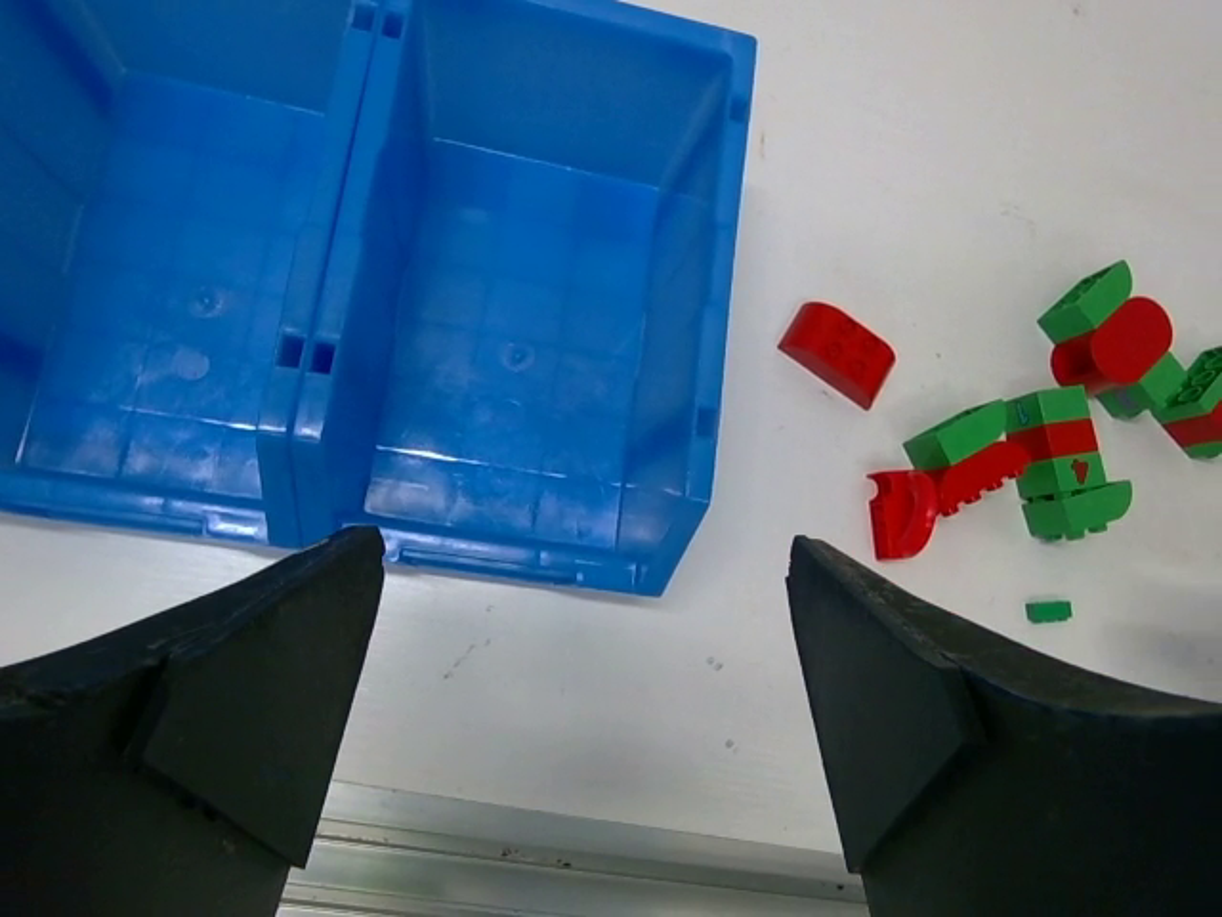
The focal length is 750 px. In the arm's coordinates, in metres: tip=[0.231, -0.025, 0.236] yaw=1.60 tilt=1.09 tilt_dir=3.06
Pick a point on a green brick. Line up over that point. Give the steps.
Green brick: pixel (1100, 295)
Going straight down, the gripper lands at: (505, 582)
Error right in the image ≈ 0.336 m
Error up in the image ≈ 0.171 m
Image right, in the arm's axes = (cos(yaw), sin(yaw)) = (cos(1.60), sin(1.60)) = (-0.029, 1.000)
Image up, in the arm's axes = (-sin(yaw), cos(yaw)) = (-1.000, -0.029)
Move = error right × image right + error up × image up = 0.336 × (-0.029, 1.000) + 0.171 × (-1.000, -0.029) = (-0.181, 0.331) m
Target = tip + move = (0.231, -0.025) + (-0.181, 0.331) = (0.050, 0.306) m
Length of the move = √((-0.181)² + 0.331²) = 0.377 m
Lined up before moving (within 0.02 m)? 0.377 ≥ 0.02, so no
